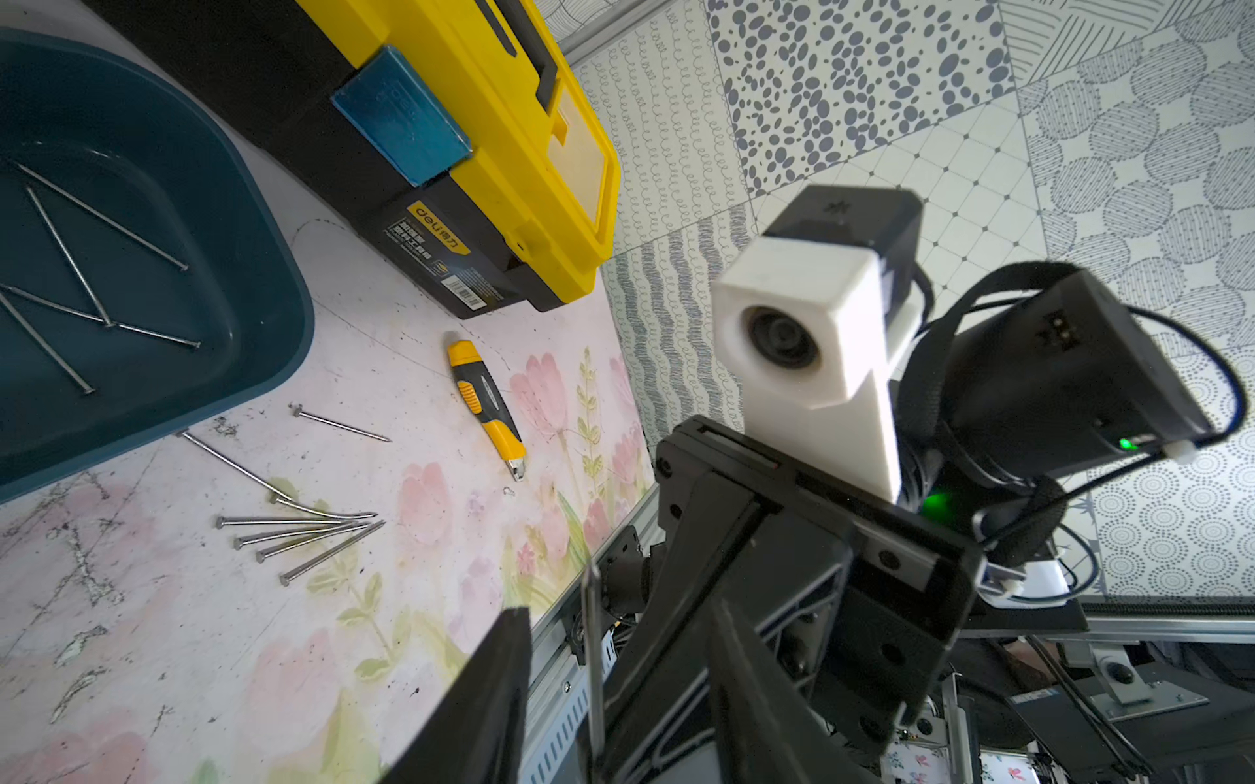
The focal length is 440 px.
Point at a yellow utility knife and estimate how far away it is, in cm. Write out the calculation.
Location: (487, 400)
Edges: (453, 342), (523, 475)
Apparent size = sqrt((523 - 453)^2 + (475 - 342)^2) = 150 px
True size ≈ 15.7 cm
Depth = focal length * true size / apparent size = 440 * 15.7 / 150 = 46.1 cm
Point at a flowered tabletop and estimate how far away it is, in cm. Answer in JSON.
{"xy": [202, 644], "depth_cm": 24.4}
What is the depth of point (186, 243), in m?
0.266
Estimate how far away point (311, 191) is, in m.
0.347
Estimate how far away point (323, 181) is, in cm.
33.1
